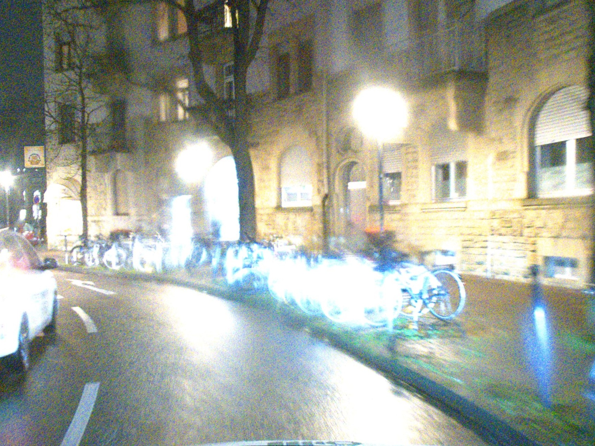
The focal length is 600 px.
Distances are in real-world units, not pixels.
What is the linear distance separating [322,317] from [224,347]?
2.06m

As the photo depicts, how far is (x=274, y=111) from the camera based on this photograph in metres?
21.0

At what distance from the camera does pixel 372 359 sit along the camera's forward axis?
6.92 metres

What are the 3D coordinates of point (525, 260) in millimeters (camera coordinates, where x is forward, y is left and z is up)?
(12264, -4607, -727)

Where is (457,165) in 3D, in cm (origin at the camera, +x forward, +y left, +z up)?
(1522, -403, 138)

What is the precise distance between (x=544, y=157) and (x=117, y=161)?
67.9 feet

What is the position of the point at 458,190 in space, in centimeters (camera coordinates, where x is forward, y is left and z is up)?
(1491, -397, 76)

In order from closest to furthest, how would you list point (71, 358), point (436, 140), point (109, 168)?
1. point (71, 358)
2. point (436, 140)
3. point (109, 168)

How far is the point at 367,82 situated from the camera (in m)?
17.3

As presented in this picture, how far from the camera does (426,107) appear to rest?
50.2ft

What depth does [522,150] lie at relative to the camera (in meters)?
12.4

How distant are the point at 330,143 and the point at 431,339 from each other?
11.9 metres

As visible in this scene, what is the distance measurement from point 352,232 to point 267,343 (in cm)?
1096

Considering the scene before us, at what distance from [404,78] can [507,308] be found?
7215 millimetres

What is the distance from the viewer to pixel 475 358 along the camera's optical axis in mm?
6413

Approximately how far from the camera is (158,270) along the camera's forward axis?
17723 mm

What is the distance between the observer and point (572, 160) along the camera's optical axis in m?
13.6

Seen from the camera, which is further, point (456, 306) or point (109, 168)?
point (109, 168)

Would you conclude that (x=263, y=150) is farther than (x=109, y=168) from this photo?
No

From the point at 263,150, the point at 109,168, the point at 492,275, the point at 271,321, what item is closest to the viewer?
the point at 271,321

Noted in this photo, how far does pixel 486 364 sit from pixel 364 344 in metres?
1.57

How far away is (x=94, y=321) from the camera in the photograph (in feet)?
30.9
